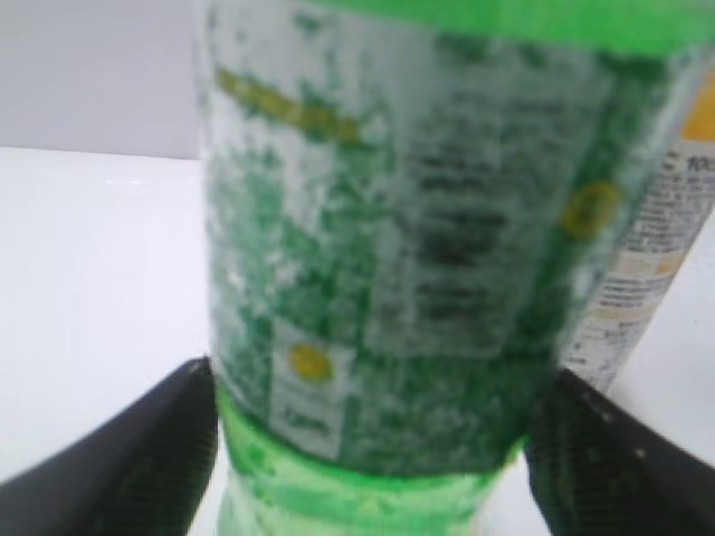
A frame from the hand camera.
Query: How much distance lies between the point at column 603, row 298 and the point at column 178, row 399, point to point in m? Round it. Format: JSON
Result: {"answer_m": 0.12}
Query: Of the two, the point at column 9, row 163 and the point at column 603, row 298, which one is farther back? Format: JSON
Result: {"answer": "point at column 9, row 163"}
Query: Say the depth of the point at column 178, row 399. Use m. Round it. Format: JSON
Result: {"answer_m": 0.10}
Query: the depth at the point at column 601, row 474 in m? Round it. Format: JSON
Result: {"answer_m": 0.09}
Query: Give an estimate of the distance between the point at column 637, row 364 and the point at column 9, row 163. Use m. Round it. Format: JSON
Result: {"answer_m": 0.35}
